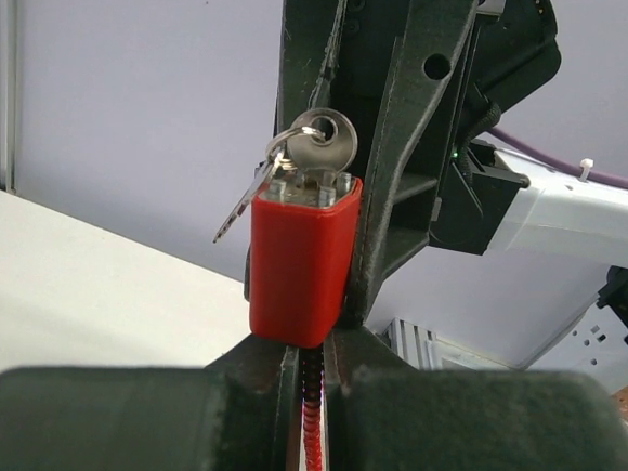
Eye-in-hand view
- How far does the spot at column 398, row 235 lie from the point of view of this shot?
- 153 mm
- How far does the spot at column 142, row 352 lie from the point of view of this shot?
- 546 mm
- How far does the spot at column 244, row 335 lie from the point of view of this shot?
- 635 mm
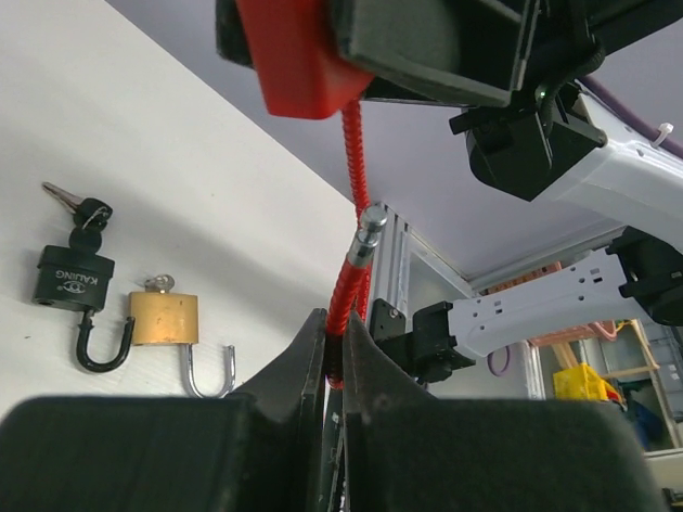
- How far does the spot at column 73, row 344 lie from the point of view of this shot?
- 361 mm
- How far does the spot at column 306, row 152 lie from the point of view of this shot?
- 733 mm
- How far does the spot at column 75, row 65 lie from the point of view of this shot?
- 472 mm
